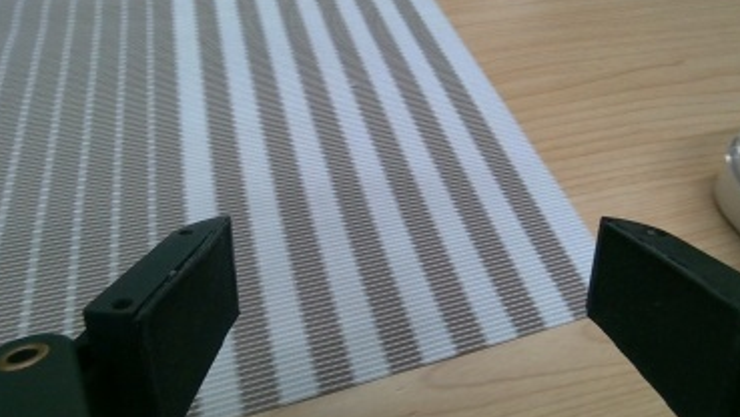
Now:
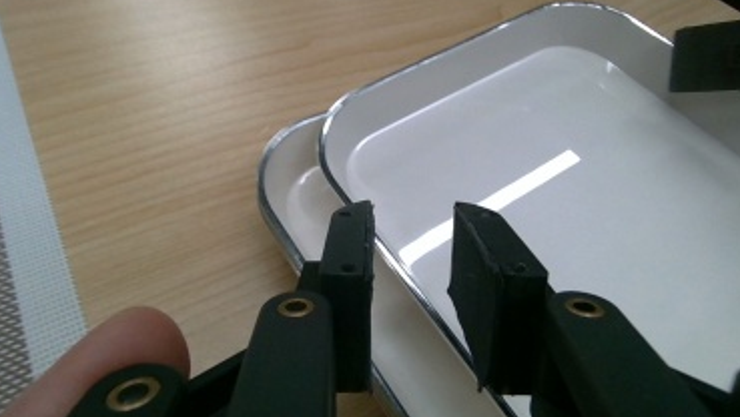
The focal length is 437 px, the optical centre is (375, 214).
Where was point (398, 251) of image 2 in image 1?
out of view
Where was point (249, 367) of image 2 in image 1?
on the gripper
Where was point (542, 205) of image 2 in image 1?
out of view
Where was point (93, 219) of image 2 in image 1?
[575, 180]
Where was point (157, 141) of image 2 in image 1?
[596, 127]
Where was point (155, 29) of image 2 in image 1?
[556, 35]
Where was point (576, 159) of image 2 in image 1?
out of view
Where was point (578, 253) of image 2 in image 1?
out of view
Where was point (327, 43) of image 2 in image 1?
[699, 62]
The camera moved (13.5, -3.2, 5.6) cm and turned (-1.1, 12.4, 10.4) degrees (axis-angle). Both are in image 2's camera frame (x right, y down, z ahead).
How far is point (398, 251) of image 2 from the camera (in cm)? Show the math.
In image 1: out of view, so can't triangulate
Estimated depth ≈ 15.3 cm
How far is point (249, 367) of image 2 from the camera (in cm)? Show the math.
In image 1: it moves with the camera, so can't triangulate
Estimated depth ≈ 5.6 cm
